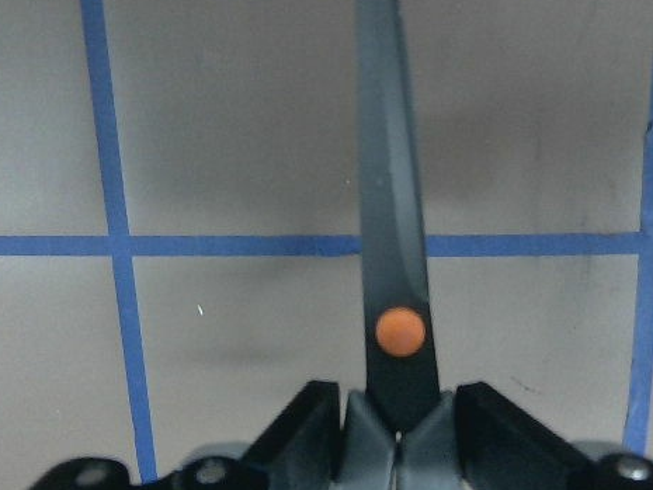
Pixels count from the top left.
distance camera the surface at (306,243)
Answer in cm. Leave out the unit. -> 28.7
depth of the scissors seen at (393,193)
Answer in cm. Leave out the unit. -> 14.4
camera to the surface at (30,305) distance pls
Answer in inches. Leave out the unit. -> 12.0
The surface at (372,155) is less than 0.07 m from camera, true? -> No
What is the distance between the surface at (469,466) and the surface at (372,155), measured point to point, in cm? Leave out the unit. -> 7.1
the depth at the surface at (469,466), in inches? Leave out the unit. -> 5.4
